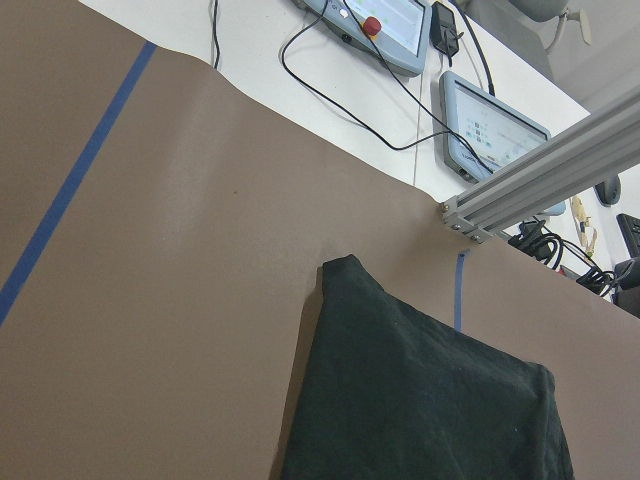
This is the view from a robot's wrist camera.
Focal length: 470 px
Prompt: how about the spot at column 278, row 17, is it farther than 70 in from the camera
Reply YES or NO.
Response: NO

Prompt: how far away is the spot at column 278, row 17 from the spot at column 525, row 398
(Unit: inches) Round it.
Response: ~25 in

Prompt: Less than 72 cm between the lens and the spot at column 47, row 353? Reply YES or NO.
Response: YES

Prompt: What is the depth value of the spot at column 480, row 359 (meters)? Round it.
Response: ~0.50 m

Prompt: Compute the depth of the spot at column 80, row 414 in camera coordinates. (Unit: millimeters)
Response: ~300 mm

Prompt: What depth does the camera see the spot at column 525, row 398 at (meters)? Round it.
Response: ~0.52 m

